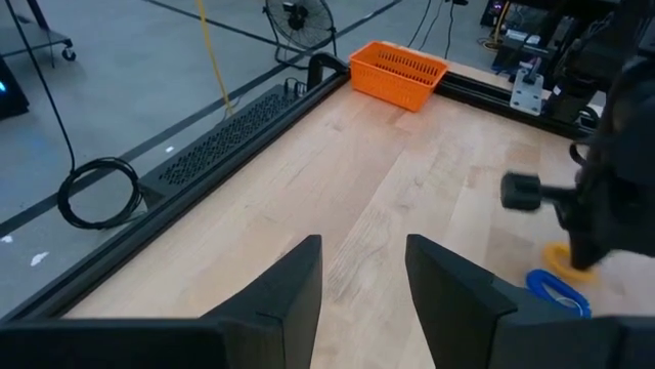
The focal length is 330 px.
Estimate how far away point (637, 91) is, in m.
0.222
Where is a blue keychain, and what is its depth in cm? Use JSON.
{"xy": [539, 278], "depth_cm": 33.5}
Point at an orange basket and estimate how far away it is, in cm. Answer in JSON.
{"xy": [403, 66], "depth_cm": 62.3}
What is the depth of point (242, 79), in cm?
231.7
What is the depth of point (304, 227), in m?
0.359
